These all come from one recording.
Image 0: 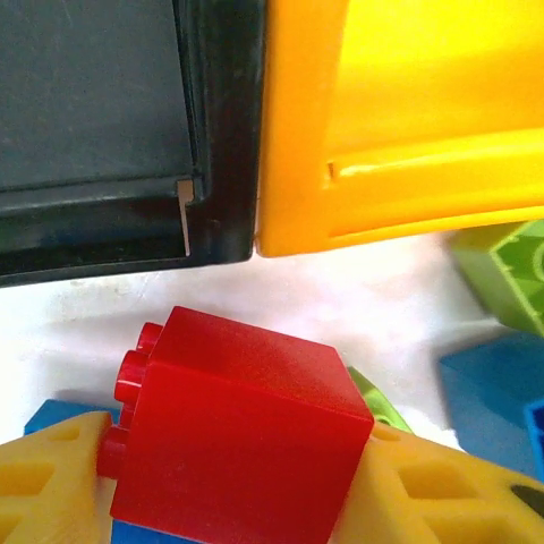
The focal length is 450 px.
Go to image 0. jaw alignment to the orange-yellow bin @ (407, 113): Right by 0.056 m and up by 0.057 m
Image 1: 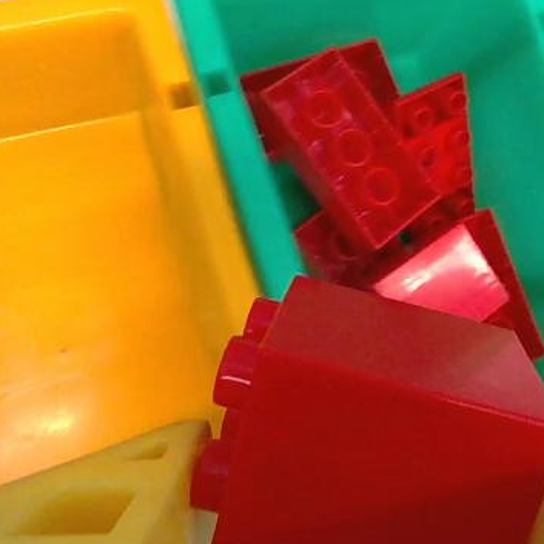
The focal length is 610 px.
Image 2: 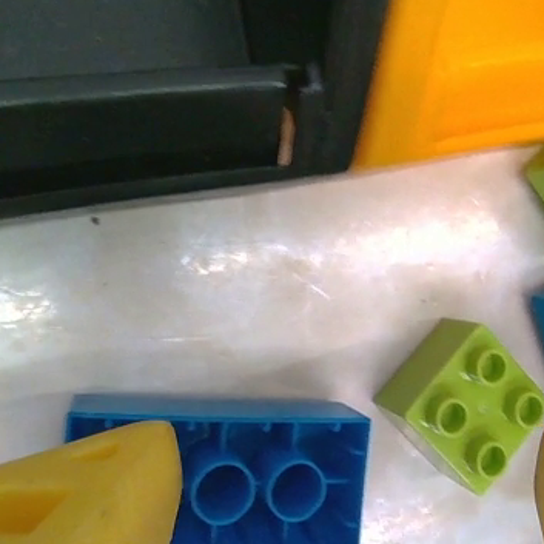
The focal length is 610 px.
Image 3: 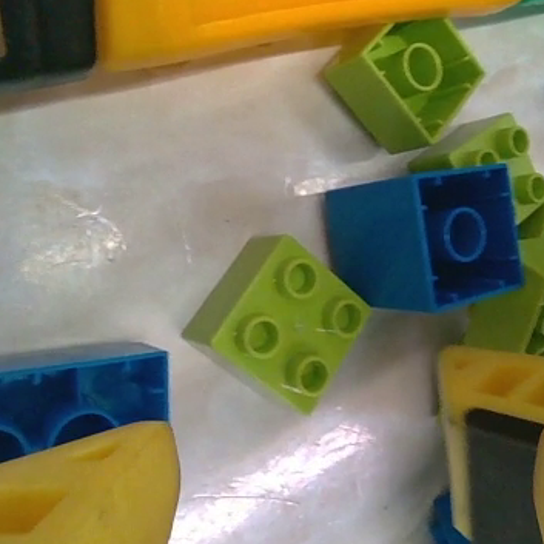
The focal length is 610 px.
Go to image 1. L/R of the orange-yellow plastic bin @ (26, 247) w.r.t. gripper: Left
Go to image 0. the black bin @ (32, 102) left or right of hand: Left
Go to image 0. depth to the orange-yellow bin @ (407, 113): 0.132 m
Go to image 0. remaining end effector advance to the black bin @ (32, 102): 0.066 m
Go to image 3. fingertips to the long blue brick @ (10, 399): 0.067 m
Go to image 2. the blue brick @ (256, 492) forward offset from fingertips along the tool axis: 0.026 m
